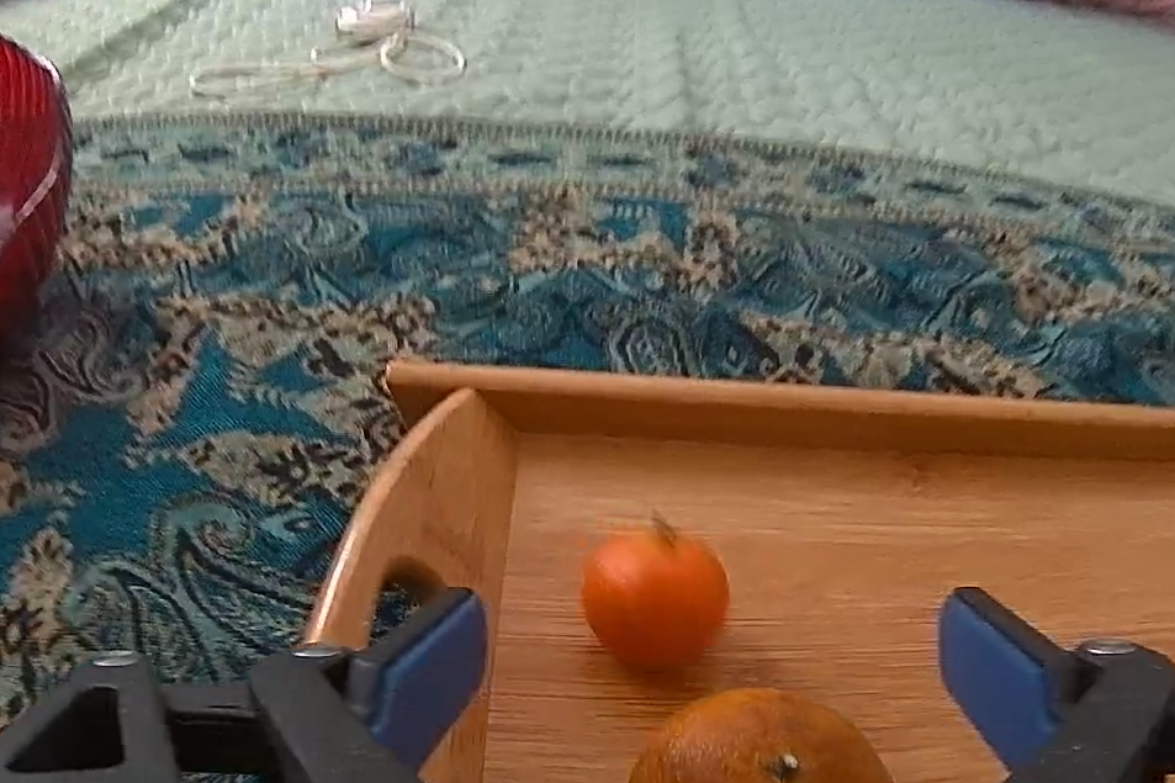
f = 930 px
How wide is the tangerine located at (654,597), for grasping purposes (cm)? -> 3.7
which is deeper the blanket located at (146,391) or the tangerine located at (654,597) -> blanket
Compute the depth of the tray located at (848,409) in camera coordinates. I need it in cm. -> 29.3
